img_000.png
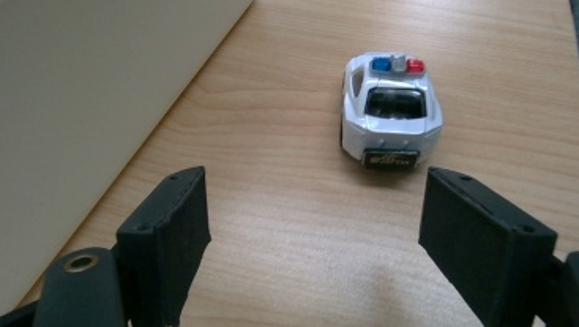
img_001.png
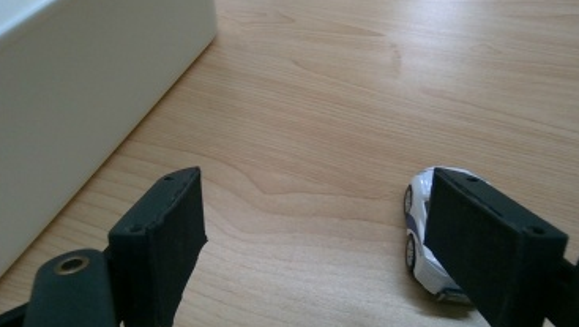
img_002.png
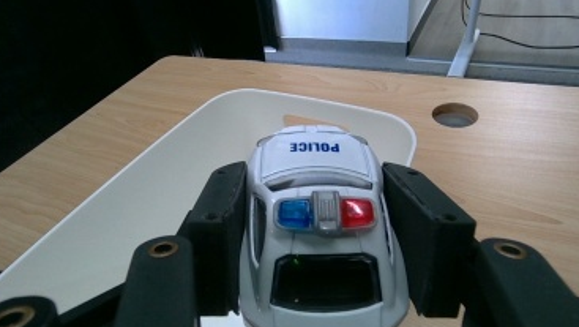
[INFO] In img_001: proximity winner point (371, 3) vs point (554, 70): point (554, 70)
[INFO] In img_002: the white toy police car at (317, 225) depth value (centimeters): 7.6
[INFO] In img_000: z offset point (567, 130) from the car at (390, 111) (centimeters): 2.3
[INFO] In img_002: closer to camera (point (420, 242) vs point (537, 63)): point (420, 242)
